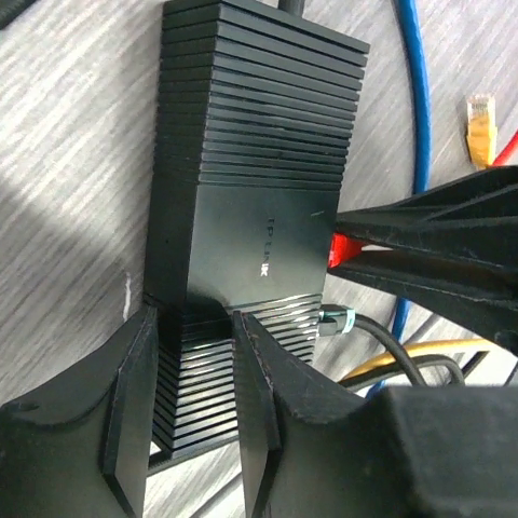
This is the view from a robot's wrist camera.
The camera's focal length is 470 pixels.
The along-axis distance from the fingertips to the yellow plug at x=480, y=103 works out to 14.7cm.
From the hand's current position, the yellow plug at x=480, y=103 is to the right.
